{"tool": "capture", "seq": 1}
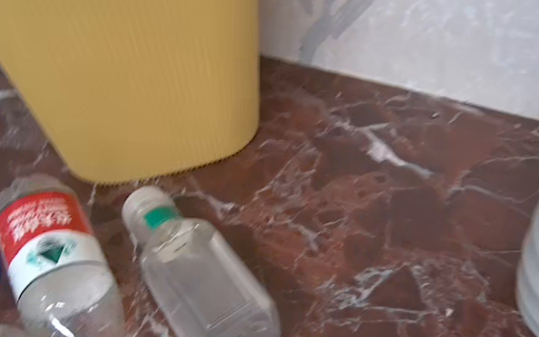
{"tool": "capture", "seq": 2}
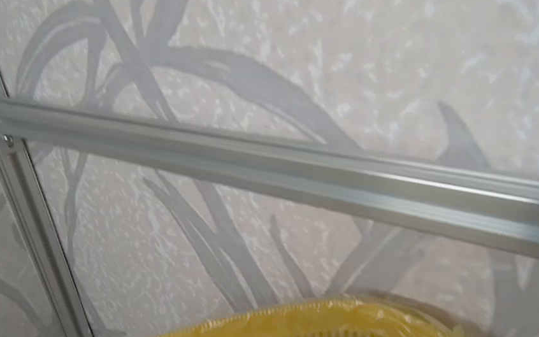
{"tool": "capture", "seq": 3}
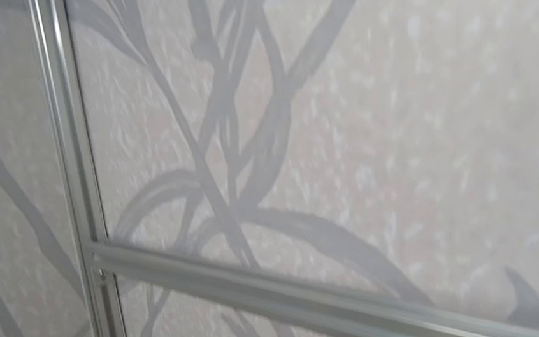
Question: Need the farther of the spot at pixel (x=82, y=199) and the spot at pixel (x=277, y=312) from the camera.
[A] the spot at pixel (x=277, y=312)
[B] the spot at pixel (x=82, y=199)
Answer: [B]

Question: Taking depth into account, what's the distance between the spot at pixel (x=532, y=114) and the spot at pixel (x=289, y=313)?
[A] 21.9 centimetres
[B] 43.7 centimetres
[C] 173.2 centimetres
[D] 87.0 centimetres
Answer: [A]

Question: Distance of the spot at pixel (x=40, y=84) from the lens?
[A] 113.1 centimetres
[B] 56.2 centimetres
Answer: [B]

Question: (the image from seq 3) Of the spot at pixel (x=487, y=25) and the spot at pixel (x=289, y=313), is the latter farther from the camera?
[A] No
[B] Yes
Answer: [B]

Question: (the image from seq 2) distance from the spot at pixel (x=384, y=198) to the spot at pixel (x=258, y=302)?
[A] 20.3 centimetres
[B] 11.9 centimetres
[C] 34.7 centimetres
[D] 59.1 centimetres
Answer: [A]

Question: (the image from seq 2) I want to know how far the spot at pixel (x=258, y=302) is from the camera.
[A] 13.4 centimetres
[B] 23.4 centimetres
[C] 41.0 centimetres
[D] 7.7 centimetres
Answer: [C]

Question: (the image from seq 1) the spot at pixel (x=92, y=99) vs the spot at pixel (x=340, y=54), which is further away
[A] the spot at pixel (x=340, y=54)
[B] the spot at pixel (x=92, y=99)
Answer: [A]

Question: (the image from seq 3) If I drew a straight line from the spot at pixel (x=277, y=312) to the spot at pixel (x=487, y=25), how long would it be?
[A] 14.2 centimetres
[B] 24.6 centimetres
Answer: [B]

